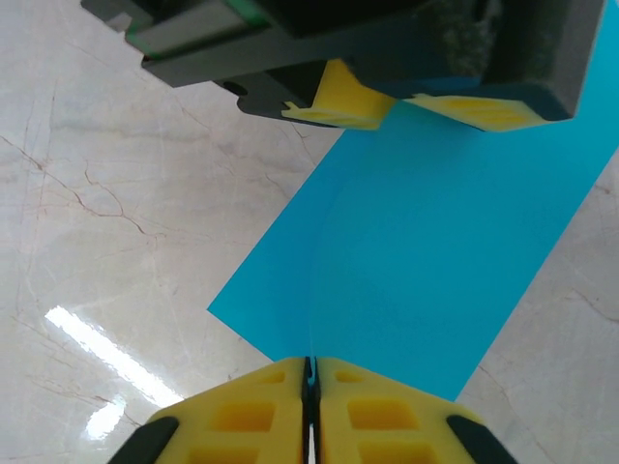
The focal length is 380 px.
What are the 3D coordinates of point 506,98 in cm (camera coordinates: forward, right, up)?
(6.2, 3.3, 2.2)

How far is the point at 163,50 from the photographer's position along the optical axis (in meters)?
0.076

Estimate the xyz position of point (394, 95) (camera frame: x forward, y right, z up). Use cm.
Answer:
(6.8, 1.6, 2.5)

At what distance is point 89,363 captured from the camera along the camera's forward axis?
0.148 metres

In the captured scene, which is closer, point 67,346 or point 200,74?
point 200,74

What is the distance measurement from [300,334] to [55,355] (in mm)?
97

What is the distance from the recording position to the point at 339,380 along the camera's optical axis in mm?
77

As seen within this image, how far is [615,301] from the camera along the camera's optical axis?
154 millimetres

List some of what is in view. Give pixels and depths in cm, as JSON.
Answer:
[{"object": "sheet", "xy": [435, 251], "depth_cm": 15.0}]

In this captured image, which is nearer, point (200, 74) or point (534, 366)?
point (200, 74)

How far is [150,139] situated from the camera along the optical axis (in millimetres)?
158

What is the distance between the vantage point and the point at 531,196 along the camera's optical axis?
0.153m

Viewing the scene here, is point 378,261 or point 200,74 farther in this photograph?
point 378,261

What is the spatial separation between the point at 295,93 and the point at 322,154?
74 mm

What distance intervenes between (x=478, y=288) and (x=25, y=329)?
0.180m

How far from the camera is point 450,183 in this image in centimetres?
15.2

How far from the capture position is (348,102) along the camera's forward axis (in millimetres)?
99
